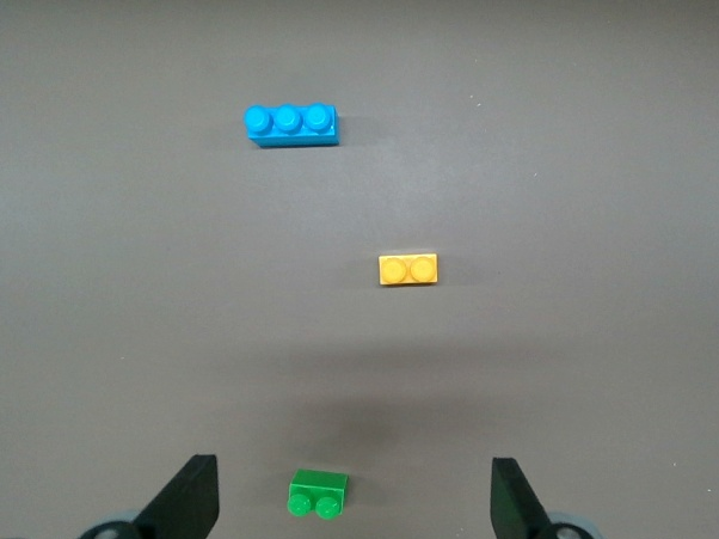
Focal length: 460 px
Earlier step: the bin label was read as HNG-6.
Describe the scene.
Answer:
Three toy bricks lie spread out on a plain grey surface: a blue one at the top, a yellow one near the middle and a green one at the bottom. Two black gripper fingers reach in from the bottom edge, on either side of the green brick.
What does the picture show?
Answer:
A blue, a yellow and a green toy brick on a grey surface, with two black gripper fingers at the bottom.
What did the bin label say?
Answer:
HNG-6
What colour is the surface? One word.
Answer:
Grey
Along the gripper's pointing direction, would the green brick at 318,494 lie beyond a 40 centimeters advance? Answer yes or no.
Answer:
No.
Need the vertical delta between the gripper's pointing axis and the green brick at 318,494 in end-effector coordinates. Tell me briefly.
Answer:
Estimate: 19.9 centimeters down.
